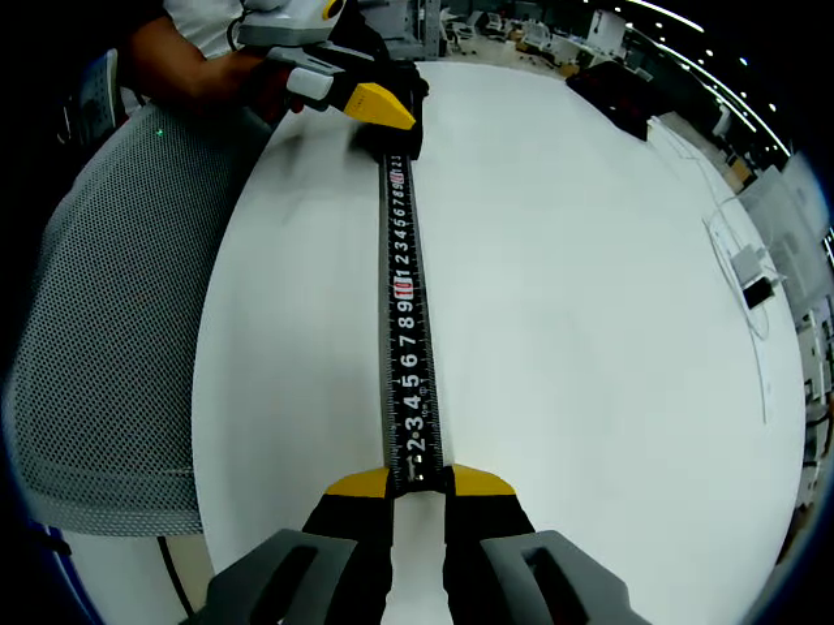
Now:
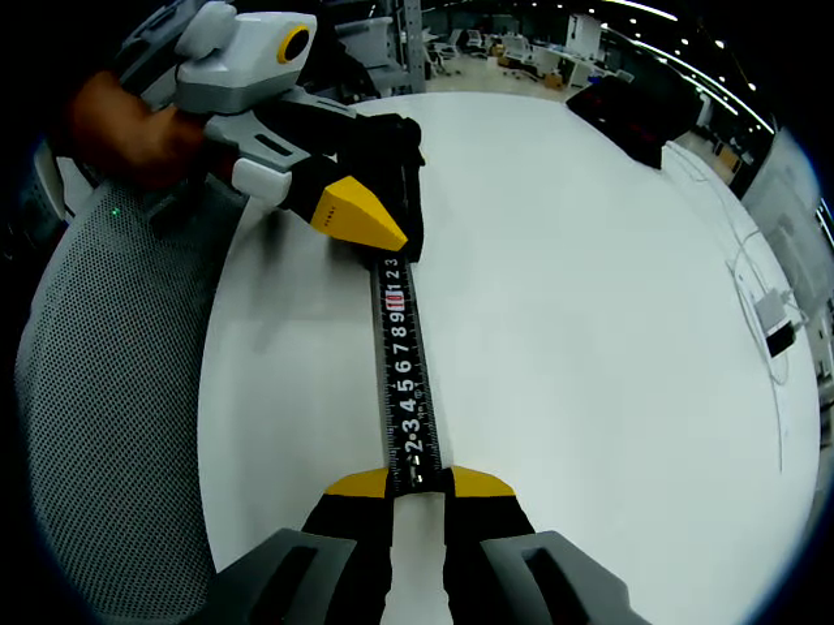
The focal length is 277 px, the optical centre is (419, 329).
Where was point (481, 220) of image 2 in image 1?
[471, 145]
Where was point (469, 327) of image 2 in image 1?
[454, 205]
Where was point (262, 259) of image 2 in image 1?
[288, 164]
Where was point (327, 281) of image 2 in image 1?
[343, 174]
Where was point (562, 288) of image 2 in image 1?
[534, 193]
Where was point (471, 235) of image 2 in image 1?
[462, 153]
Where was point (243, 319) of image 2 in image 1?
[266, 200]
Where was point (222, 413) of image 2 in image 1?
[233, 267]
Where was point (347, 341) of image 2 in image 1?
[354, 208]
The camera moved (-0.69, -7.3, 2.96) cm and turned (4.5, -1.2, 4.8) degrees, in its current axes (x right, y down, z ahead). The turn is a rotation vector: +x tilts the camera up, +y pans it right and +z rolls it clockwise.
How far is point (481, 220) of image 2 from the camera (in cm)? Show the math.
Match in image 1: (471, 145)
Lens distortion: too large to triangulate
Depth ≈ 18.8 cm
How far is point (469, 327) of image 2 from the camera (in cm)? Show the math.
Match in image 1: (454, 205)
Lens distortion: too large to triangulate
Depth ≈ 15.4 cm
